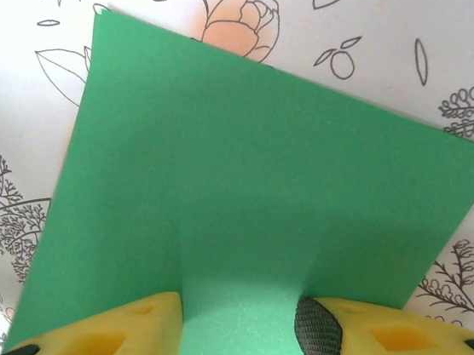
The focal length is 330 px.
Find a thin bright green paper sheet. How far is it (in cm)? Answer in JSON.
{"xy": [225, 180], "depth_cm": 8.3}
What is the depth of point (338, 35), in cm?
6.6
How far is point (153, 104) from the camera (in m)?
0.084
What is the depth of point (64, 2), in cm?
8.4
